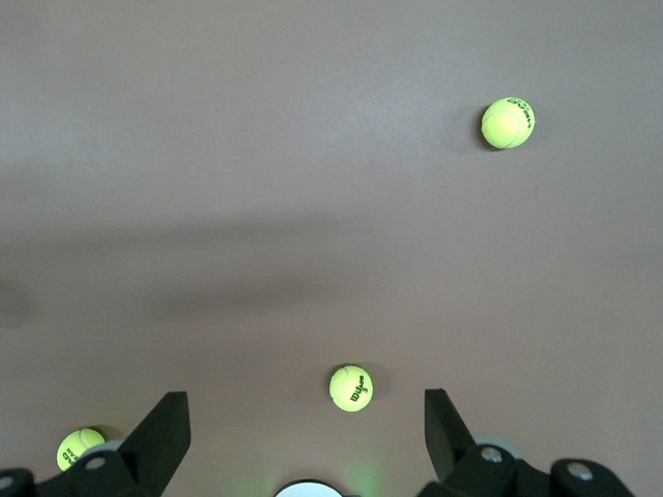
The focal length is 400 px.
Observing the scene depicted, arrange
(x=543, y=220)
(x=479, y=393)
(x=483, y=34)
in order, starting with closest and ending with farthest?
1. (x=483, y=34)
2. (x=543, y=220)
3. (x=479, y=393)

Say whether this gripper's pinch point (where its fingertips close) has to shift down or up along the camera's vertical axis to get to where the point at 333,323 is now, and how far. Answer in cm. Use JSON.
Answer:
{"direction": "down", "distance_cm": 5.9}

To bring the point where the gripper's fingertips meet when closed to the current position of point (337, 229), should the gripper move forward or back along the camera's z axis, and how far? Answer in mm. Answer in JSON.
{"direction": "forward", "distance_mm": 450}

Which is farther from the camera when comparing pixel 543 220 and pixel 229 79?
pixel 543 220

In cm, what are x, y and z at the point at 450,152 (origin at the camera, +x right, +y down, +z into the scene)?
(17.0, -14.3, 58.7)

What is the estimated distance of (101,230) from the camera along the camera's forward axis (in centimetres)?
61.4

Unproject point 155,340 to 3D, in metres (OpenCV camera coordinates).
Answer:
(-0.293, 0.148, 0.656)

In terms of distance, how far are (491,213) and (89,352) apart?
27.00 inches

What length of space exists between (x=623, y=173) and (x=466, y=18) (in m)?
0.325

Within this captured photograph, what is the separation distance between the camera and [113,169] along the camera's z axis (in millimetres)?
593

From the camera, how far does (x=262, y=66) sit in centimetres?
56.1

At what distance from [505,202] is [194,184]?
468 millimetres

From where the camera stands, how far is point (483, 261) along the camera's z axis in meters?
0.624

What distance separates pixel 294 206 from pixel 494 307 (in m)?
0.355

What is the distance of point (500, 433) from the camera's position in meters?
0.693

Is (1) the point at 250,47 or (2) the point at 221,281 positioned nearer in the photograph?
(1) the point at 250,47

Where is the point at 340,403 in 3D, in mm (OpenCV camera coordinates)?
(10, 237, 618)

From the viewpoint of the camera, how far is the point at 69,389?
2.217 feet

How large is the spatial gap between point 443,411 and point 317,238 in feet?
1.631

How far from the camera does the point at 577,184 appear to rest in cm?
59.6

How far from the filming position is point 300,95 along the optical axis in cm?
57.0

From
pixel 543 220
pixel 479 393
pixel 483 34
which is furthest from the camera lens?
pixel 479 393

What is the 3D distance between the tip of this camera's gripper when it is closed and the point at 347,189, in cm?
46.2

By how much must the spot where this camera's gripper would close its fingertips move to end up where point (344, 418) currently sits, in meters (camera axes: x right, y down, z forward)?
(0.029, 0.231, 0.524)

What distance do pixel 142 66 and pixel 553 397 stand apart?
83.0 cm

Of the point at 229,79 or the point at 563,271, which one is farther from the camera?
the point at 563,271

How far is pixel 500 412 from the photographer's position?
2.244 feet
